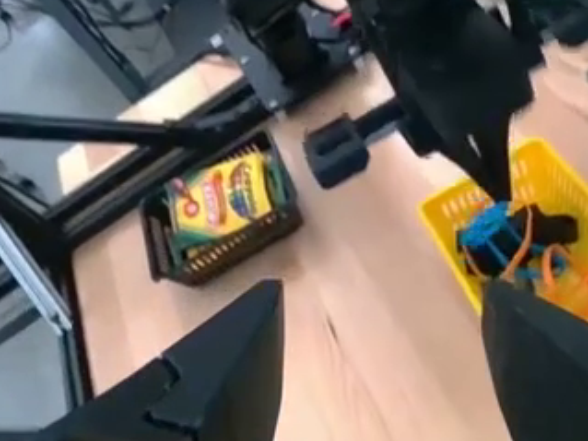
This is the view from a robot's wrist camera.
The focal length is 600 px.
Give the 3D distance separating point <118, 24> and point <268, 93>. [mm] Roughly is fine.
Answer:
About 1637 mm.
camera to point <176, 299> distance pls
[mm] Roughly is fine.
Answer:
About 608 mm.
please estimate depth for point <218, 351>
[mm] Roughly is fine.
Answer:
About 76 mm.
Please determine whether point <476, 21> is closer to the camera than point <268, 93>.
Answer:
Yes.
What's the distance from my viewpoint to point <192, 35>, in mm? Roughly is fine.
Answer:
About 2173 mm.
